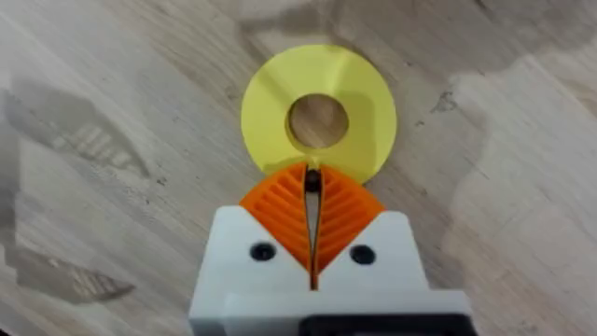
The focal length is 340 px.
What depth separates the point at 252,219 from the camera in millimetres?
150

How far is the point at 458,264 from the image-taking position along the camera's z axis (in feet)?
0.770

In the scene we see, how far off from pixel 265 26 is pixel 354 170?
0.100 m

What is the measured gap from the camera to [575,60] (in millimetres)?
186

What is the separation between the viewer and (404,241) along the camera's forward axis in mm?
140

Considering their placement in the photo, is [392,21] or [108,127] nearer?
[392,21]

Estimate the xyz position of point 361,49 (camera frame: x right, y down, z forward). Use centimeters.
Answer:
(3.4, -6.5, 19.6)

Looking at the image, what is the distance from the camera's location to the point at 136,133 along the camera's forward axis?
22.9 cm

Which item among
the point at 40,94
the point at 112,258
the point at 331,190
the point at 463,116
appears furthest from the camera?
the point at 112,258

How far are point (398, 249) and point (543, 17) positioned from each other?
15.0 centimetres

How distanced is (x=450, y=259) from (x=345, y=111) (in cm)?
12.6

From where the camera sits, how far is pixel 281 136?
0.687ft

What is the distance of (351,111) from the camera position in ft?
0.633

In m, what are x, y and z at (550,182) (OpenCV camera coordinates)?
(0.152, 0.012, 0.209)

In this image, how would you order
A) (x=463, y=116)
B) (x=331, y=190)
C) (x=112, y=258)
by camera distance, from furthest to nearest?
(x=112, y=258)
(x=463, y=116)
(x=331, y=190)

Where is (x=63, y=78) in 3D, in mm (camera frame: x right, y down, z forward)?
(-156, -55, 222)

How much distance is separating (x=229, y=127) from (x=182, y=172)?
49mm

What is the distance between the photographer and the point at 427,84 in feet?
0.651

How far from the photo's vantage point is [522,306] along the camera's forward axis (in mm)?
240

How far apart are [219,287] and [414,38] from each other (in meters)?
0.163

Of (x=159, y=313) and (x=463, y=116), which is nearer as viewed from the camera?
(x=463, y=116)

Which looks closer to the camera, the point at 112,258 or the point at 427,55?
the point at 427,55

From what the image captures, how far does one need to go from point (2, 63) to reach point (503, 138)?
321 millimetres
